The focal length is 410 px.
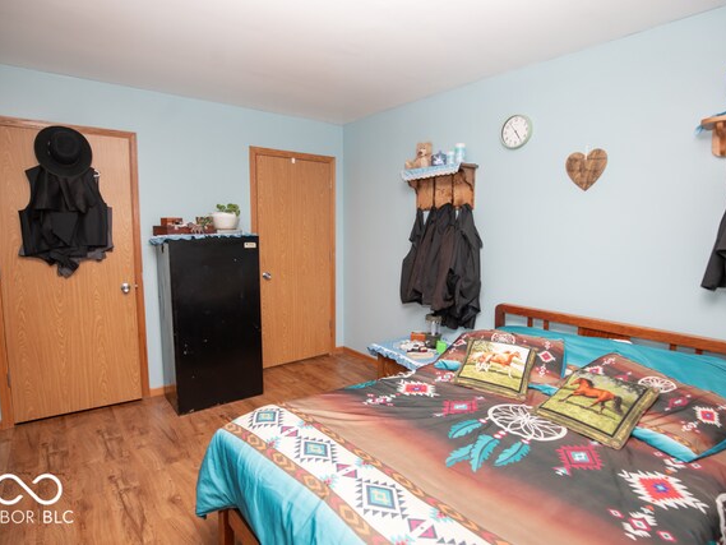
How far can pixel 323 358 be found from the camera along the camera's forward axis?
4463 millimetres

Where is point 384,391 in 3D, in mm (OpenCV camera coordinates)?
(114, 619, 2150)

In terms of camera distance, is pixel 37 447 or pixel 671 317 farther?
pixel 37 447

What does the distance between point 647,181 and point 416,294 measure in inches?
68.7

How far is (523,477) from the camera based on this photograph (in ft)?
4.60

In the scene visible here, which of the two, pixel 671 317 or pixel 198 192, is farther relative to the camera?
pixel 198 192

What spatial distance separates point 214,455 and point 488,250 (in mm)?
2235

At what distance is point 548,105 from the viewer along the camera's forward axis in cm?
263

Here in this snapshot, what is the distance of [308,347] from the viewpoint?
438 centimetres

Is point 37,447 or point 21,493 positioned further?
point 37,447

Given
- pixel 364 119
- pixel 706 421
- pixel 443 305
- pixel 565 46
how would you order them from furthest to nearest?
1. pixel 364 119
2. pixel 443 305
3. pixel 565 46
4. pixel 706 421

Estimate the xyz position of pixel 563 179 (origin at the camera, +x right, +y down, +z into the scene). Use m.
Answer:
(1.26, -0.58, 2.58)

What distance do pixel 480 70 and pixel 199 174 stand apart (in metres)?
2.37

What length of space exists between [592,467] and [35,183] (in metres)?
3.59

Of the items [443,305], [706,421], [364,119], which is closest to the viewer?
[706,421]

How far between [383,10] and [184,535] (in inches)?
106

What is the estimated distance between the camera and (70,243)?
9.59 ft

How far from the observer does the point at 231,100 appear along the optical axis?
3.50 m

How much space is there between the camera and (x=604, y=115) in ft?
7.79

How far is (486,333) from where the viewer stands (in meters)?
2.52

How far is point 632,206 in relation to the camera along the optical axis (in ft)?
7.51

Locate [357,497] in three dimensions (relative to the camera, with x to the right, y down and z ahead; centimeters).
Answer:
(-2, 70, 128)

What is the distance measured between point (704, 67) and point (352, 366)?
3435mm
